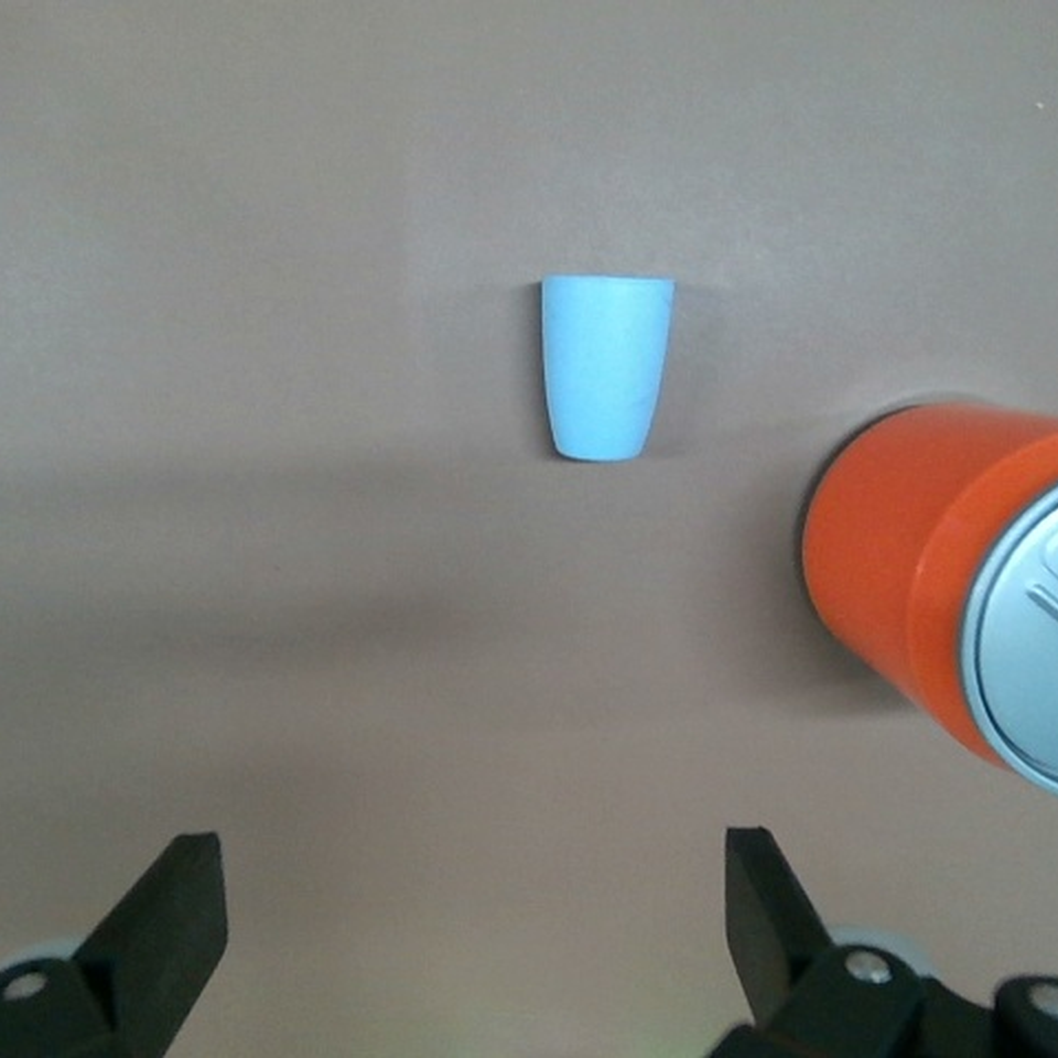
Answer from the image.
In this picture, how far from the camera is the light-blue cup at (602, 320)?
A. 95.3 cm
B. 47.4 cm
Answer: B.
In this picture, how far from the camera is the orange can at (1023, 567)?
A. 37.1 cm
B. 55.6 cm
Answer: A.
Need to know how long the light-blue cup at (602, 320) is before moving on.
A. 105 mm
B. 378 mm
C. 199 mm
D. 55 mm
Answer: A.
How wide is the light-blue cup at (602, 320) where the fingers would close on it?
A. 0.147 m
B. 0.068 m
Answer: B.
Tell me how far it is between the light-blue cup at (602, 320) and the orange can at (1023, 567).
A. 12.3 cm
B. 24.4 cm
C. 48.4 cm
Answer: B.
